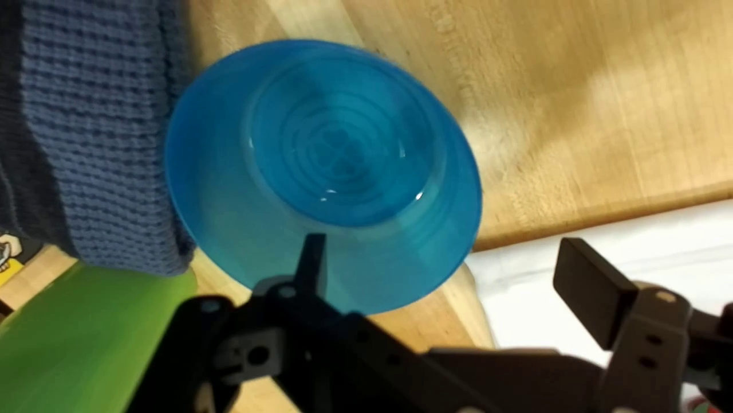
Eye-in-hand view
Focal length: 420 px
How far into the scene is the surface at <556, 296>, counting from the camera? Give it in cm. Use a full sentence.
The surface at <556, 296> appears at a camera distance of 22.5 centimetres.

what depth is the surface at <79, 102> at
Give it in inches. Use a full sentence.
Relative to the camera, the surface at <79, 102> sits at a depth of 6.2 inches.

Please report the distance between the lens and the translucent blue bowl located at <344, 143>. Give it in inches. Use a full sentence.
The distance from the camera to the translucent blue bowl located at <344, 143> is 7.2 inches.

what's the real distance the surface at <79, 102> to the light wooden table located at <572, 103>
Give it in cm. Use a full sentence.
The surface at <79, 102> and the light wooden table located at <572, 103> sit about 19.3 centimetres from each other.

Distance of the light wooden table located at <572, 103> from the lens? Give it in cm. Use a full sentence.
The light wooden table located at <572, 103> sits 17.2 centimetres from the camera.

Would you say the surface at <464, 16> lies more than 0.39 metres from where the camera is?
no

